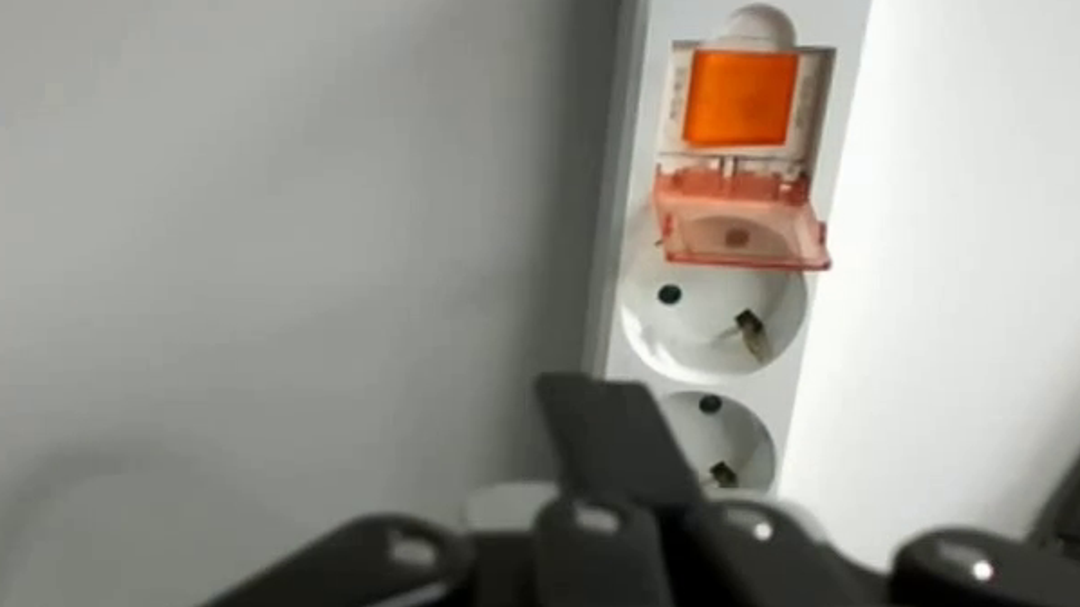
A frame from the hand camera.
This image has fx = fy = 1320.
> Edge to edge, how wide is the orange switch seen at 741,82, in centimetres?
roughly 2.1 cm
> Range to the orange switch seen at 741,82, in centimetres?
roughly 27.1 cm
